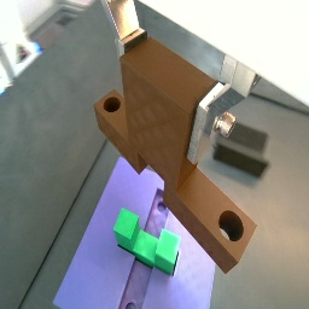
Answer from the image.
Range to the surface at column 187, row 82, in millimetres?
125
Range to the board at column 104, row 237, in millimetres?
339
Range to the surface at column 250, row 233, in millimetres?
156
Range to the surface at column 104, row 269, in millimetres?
314
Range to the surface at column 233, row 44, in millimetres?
69
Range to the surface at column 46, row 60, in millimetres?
410
